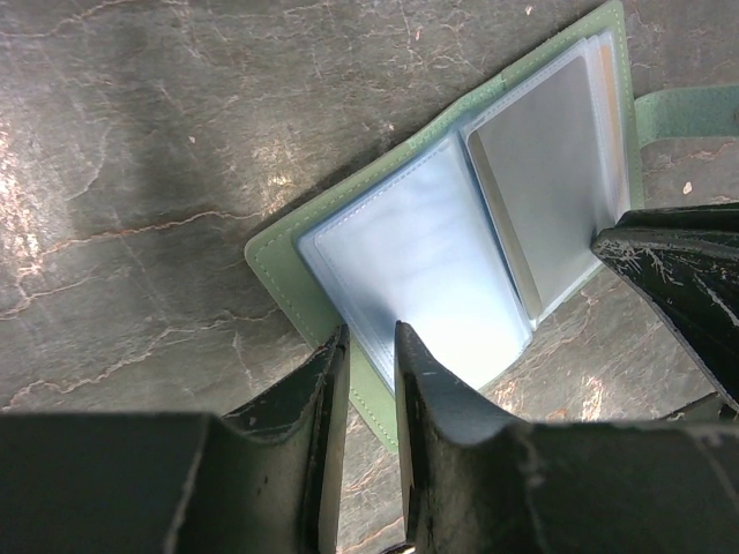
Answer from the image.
Which sits in front relative to the camera, the surface at (195, 528) or the surface at (95, 110)?
The surface at (195, 528).
Tell me how far into the scene the surface at (596, 204) sits, measured from the camera.
185 millimetres.
Tell me how far into the scene the surface at (101, 407) sits, measured from the camera.
125 millimetres.
whats closer to the camera the surface at (438, 103) or the surface at (56, 236)
The surface at (56, 236).
Based on this photo, what's the distance between the surface at (74, 261) and the surface at (596, 204)?
183 millimetres.
Quick one: depth of the surface at (74, 261)?
111 millimetres.
